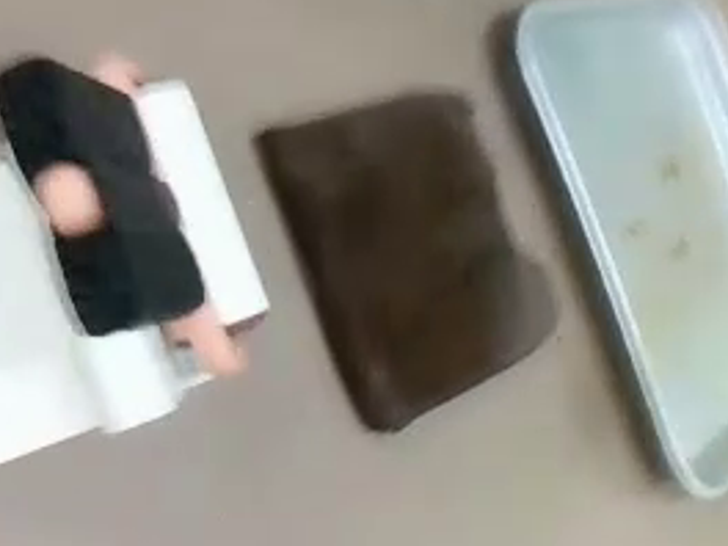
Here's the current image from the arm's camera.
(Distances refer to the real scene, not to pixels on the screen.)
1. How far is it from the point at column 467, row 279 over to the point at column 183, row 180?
20.5 cm
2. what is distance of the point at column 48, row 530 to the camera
37.9 cm
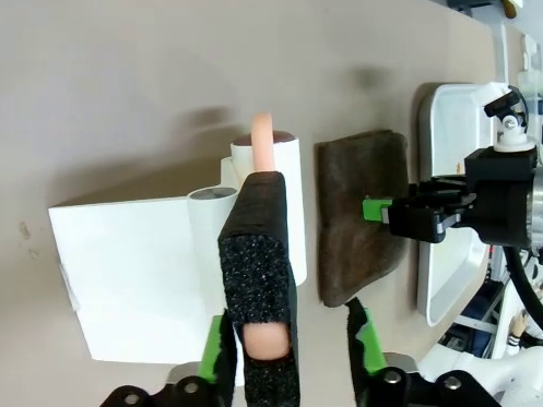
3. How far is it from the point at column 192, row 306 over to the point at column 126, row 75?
14.1 cm
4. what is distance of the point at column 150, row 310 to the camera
21.1 cm
